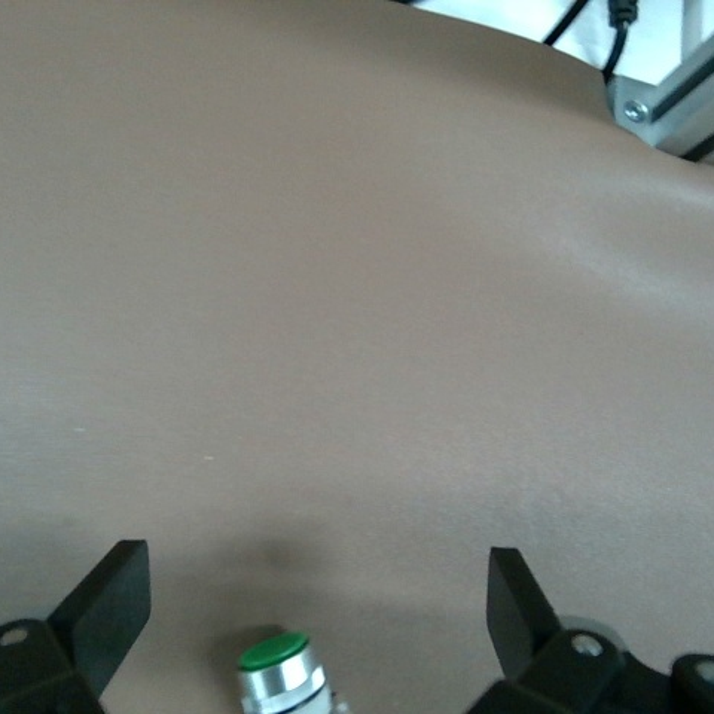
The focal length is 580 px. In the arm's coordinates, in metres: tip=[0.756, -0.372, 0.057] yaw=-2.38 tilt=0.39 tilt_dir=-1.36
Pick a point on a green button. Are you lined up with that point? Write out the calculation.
Green button: at (269, 653)
Going straight down, the gripper lands at: (297, 563)
Error right in the picture: about -0.011 m
Error up in the picture: about -0.028 m
Picture right, in the arm's axes = (cos(yaw), sin(yaw)) = (cos(-2.38), sin(-2.38)) = (-0.724, -0.690)
Picture up, in the arm's axes = (-sin(yaw), cos(yaw)) = (0.690, -0.724)
Move = error right * picture right + error up * picture up = -0.011 * (-0.724, -0.690) + (-0.028) * (0.690, -0.724) = (-0.011, 0.028) m
Goal = tip + move = (0.756, -0.372) + (-0.011, 0.028) = (0.745, -0.344) m
Distance to move = sqrt((-0.011)^2 + 0.028^2) = 0.030 m
Lined up (within 0.02 m)? 0.030 >= 0.02, so no
